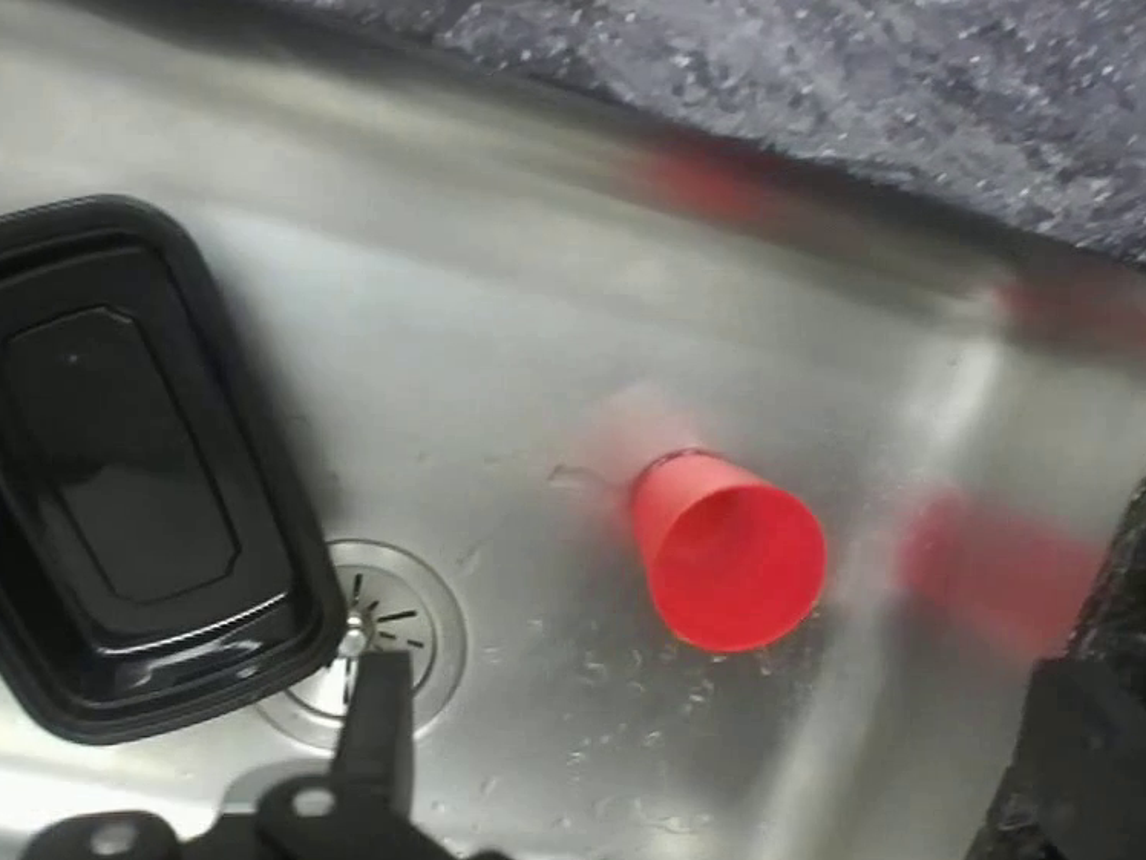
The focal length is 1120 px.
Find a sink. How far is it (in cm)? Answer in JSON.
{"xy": [487, 305], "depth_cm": 50.3}
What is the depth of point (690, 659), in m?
0.587
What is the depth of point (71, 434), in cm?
49.8
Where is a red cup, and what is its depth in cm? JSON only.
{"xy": [733, 551], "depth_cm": 47.5}
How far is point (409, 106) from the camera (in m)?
0.463
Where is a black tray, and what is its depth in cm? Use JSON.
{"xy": [89, 459], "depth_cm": 50.3}
